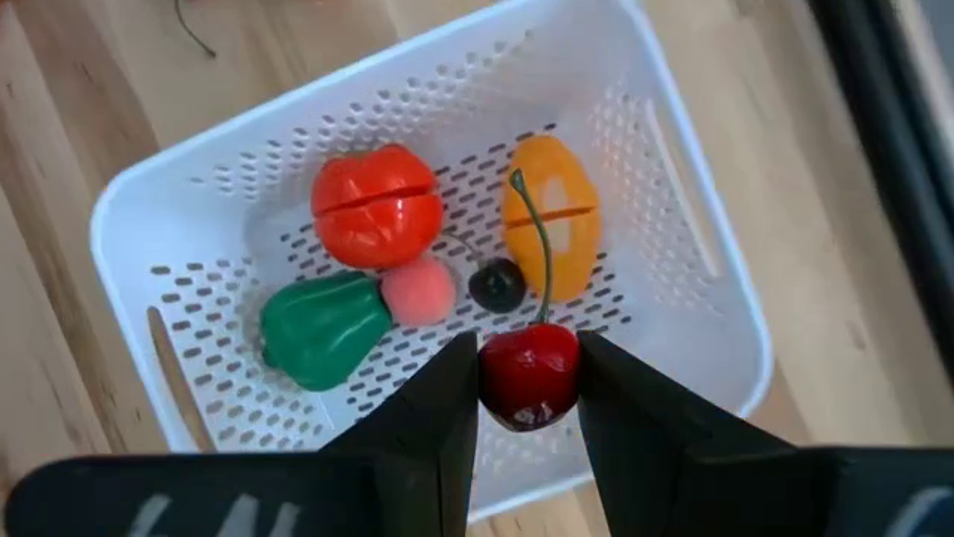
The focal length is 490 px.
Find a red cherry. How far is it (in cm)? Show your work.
Position in the image: (528, 357)
Edges: (529, 327), (529, 430)
Apparent span = 430 - 327 = 103 px
True span ≈ 2.0 cm
Depth = focal length * true span / apparent span = 490 * 2.0 / 103 = 9.5 cm
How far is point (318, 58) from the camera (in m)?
0.24
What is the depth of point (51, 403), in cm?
25.6
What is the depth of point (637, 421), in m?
0.07
